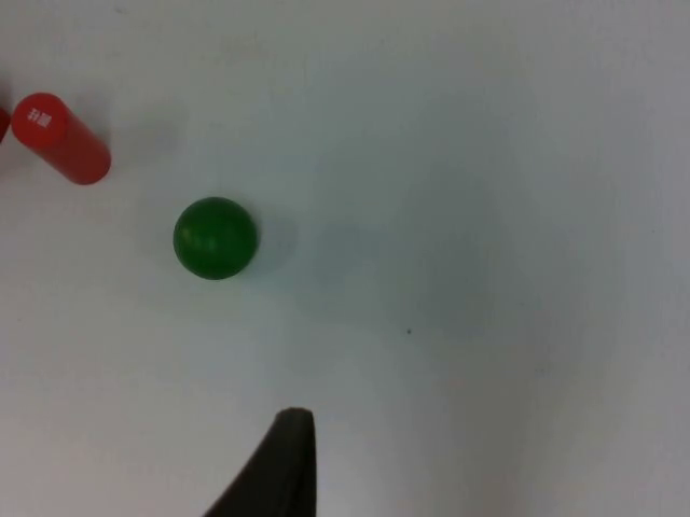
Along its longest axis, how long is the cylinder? Approx. 6 centimeters.
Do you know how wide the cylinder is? Approx. 3 centimeters.
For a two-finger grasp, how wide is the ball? Approx. 4 centimeters.
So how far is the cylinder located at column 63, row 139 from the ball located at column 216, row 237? Approx. 9 centimeters.
